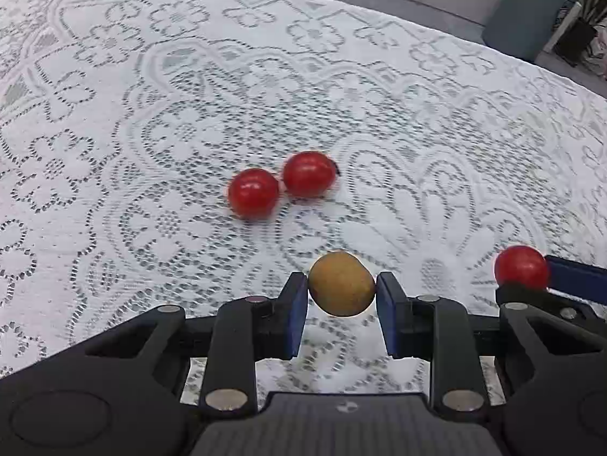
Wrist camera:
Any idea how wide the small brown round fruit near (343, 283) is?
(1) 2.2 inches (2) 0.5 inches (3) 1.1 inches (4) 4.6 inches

(3) 1.1 inches

